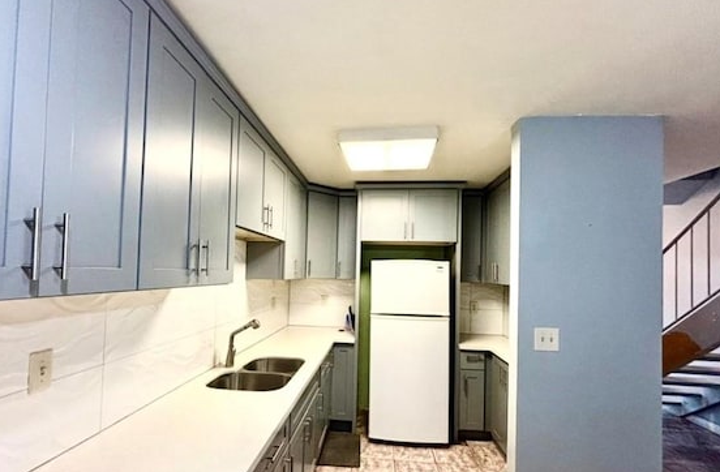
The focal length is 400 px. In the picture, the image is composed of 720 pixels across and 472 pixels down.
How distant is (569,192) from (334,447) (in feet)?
8.65

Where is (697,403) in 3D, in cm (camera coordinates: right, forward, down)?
(378, 461, 188)

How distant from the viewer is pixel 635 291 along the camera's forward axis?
209 cm

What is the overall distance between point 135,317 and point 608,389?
7.52 feet

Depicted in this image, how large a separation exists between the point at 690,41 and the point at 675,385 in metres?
4.55

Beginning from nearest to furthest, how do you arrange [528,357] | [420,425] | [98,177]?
[98,177], [528,357], [420,425]

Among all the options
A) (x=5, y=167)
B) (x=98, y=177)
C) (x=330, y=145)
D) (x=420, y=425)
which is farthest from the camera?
(x=420, y=425)

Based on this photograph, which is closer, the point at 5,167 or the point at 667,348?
the point at 5,167

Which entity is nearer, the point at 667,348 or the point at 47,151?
the point at 47,151

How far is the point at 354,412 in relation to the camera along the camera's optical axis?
3634mm

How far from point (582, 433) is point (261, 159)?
2292 mm

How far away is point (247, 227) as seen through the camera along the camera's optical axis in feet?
7.16

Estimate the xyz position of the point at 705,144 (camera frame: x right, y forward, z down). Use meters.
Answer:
(2.11, 2.54, -0.56)

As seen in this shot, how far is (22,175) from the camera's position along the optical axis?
2.40 feet

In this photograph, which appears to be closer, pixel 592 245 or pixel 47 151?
pixel 47 151

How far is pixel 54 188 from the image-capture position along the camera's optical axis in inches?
31.8

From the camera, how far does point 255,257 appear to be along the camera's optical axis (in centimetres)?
303

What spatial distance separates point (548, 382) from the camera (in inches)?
82.2

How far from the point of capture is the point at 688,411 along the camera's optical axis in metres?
4.70

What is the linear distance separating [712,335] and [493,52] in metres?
3.57

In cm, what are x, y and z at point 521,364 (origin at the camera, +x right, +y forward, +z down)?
(84, 210, 67)

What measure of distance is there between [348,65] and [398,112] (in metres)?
0.54

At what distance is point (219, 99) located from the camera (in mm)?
1707
